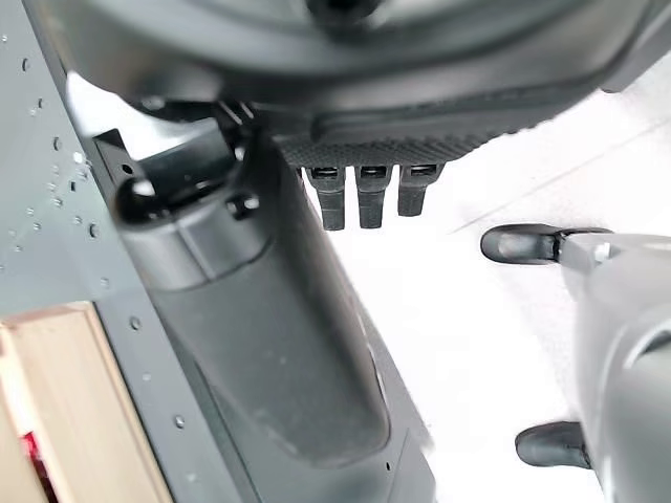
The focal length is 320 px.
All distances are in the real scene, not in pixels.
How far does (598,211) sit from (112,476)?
27.84 inches

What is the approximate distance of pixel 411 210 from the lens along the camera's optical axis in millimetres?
177

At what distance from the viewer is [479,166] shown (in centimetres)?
55.6

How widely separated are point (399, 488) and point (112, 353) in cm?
43.5

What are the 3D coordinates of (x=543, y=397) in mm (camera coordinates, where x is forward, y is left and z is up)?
(551, -367, -243)

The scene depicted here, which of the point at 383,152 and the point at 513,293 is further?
the point at 513,293

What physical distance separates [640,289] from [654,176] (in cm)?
39.0

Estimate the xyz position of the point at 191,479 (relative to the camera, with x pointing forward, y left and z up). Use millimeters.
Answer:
(282, 128, -198)

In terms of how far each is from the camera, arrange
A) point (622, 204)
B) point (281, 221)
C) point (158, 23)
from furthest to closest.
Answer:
point (622, 204), point (281, 221), point (158, 23)

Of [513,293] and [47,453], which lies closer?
[47,453]

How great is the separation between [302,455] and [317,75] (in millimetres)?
89

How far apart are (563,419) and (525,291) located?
232 millimetres

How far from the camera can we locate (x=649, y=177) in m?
0.48

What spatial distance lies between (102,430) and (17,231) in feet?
0.83

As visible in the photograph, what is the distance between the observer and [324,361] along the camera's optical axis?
7.5cm

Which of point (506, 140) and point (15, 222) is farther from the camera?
point (506, 140)

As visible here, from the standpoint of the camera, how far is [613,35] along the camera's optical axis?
0.151ft

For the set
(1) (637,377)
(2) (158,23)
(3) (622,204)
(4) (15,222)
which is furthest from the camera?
(3) (622,204)

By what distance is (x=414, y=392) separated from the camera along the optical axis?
2.061ft

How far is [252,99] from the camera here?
51mm

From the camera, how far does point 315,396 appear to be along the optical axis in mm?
78

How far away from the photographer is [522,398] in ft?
1.84

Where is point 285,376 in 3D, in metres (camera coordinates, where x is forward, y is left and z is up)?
(0.072, 0.011, -0.027)
